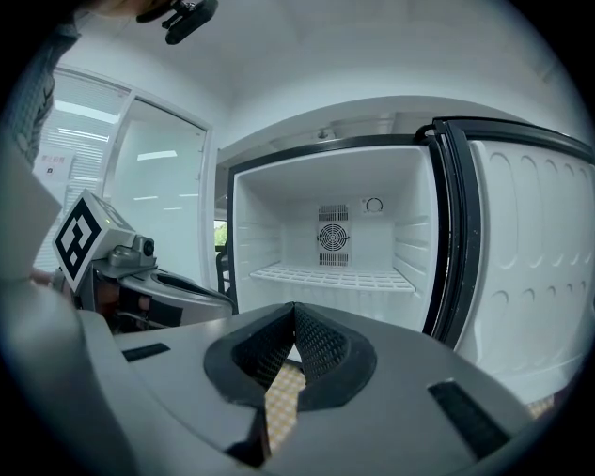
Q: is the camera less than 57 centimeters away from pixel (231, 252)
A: Yes
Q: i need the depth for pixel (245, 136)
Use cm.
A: The camera is 125.0 centimeters from pixel (245, 136).
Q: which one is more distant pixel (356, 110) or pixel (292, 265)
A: Looks like pixel (356, 110).
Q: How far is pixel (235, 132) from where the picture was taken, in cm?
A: The camera is 131.3 centimeters from pixel (235, 132).
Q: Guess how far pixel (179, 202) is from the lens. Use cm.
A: 112.4 centimeters from the camera.
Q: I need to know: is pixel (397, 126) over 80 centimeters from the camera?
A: Yes
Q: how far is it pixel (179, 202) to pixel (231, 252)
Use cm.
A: 135.1 centimeters
